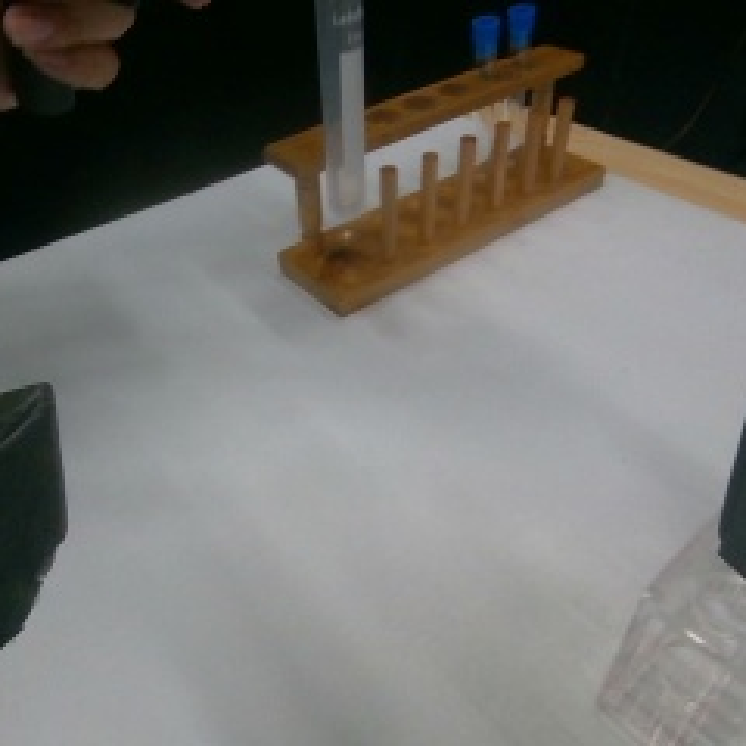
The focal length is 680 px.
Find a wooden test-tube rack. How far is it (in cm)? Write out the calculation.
Pixel: (352, 262)
Opposite edges: (406, 93), (465, 254)
Size in pixels = sqrt((465 - 406)**2 + (254 - 93)**2) = 171 px
True size ~ 10.5 cm
Distance from the camera = focal length * true size / size in pixels = 680 * 10.5 / 171 = 41.8 cm
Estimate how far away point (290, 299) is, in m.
0.41
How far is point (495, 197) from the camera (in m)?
0.44
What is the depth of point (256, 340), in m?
0.39
